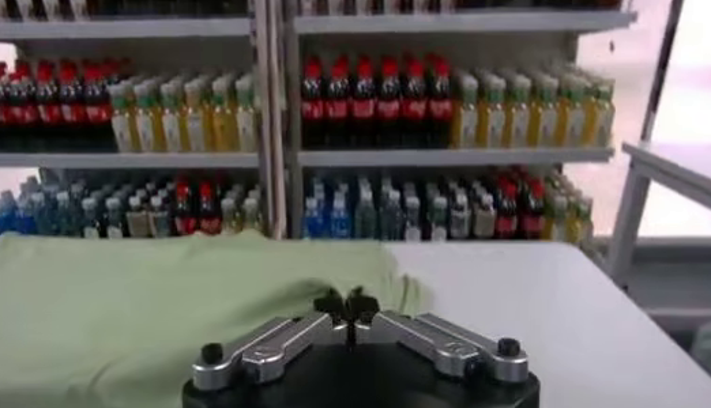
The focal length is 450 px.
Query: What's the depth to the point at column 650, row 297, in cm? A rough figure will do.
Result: 183
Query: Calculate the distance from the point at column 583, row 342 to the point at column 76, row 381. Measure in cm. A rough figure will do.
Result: 44
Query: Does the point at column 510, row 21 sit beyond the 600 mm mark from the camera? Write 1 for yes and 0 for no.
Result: 1
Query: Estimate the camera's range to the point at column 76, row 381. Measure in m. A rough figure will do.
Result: 0.34
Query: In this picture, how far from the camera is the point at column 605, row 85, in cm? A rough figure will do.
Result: 123
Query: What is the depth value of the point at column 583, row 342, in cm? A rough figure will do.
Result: 42
